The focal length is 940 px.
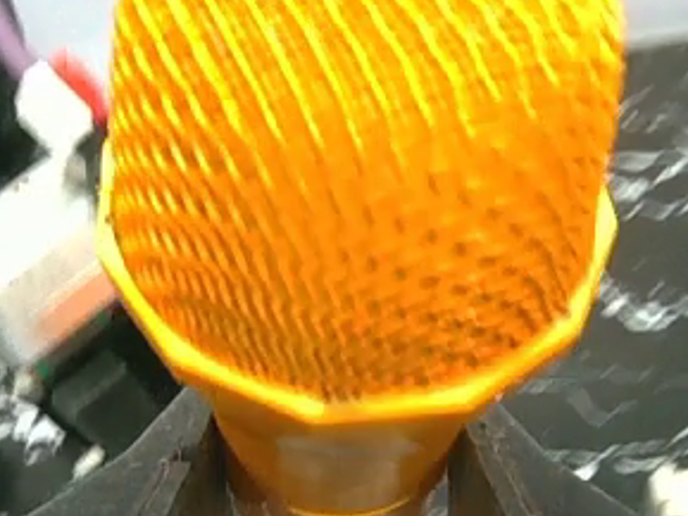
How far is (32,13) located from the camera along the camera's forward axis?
2.360 ft

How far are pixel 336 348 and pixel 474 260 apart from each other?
15mm

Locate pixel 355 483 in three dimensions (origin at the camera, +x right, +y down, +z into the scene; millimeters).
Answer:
(1, 27, 109)

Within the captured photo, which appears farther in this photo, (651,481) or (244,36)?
(651,481)

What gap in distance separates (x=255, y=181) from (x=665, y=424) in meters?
0.553

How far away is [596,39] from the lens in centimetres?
7.6

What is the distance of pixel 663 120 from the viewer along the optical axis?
0.713m

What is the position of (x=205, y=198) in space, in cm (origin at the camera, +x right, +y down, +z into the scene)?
(-1.1, -0.5, 7.7)

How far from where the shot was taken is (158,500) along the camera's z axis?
0.095 m

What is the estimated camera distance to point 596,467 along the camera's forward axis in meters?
0.565

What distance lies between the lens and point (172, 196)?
8.0cm

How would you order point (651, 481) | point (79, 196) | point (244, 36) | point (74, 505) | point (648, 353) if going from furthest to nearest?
point (648, 353), point (651, 481), point (79, 196), point (74, 505), point (244, 36)

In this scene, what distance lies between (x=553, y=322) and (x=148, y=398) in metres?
0.216

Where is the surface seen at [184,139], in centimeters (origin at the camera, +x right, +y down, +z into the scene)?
(-1.3, -1.0, 7.6)

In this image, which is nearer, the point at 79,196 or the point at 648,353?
the point at 79,196

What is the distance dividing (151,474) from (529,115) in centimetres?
5.7

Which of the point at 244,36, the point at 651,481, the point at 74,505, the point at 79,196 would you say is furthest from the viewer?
the point at 651,481

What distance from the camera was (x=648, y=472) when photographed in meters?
0.560

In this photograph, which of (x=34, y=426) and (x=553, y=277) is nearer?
(x=553, y=277)

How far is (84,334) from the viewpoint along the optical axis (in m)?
0.273

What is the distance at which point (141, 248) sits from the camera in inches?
3.40

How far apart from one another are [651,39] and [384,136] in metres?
0.752
